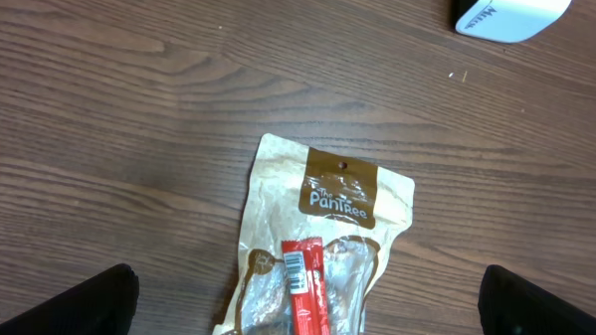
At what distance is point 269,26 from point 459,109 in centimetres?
20.9

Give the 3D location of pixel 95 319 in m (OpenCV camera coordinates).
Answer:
(-0.050, 0.037, 0.079)

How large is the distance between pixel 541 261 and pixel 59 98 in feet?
1.61

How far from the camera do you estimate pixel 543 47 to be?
0.36m

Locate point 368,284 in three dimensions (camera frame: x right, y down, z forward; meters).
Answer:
(0.064, 0.107, 0.291)

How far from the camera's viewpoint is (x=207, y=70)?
280mm

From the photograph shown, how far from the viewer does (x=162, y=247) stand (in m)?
0.27

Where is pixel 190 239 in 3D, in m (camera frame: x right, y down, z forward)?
(-0.090, 0.060, 0.273)

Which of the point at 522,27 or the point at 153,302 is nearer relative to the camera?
the point at 153,302

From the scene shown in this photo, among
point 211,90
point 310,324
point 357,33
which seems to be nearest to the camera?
point 310,324

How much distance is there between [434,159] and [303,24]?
0.18 m

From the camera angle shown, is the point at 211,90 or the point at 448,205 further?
the point at 448,205

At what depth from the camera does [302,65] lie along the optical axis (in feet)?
0.98

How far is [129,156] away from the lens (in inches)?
10.45

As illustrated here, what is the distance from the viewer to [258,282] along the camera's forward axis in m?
0.27

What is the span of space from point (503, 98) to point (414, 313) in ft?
0.81

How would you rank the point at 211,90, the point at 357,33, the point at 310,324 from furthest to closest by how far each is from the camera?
the point at 357,33
the point at 211,90
the point at 310,324

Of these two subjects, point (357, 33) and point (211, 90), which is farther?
point (357, 33)

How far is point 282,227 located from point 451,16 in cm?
27.9

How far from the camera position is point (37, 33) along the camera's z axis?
0.26 meters

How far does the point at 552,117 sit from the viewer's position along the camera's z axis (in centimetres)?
35.6

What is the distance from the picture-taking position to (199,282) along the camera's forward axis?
0.27 meters

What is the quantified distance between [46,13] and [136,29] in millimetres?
66
